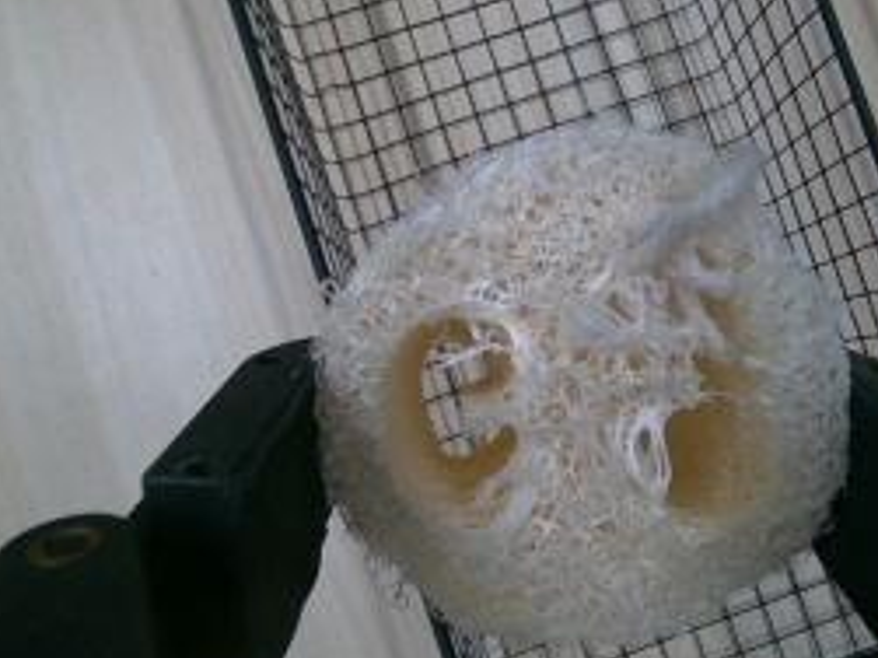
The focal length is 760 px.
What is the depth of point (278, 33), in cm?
26.8
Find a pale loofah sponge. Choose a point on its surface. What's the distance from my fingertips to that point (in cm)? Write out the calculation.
Where the fingertips would meet: pixel (548, 376), depth ≈ 11.2 cm
Pale loofah sponge: pixel (596, 271), depth ≈ 7.1 cm
Forward = object depth − fingertip depth = 7.1 − 11.2 = -4.1 cm
Right of the fingertips ≈ 0.1 cm
Down from the fingertips ≈ -1.2 cm
Total distance = √(forward² + right² + down²) = √((-4.1)² + 0.1² + (-1.2)²) = 4.3 cm
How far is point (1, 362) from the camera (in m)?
0.267
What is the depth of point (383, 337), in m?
0.075
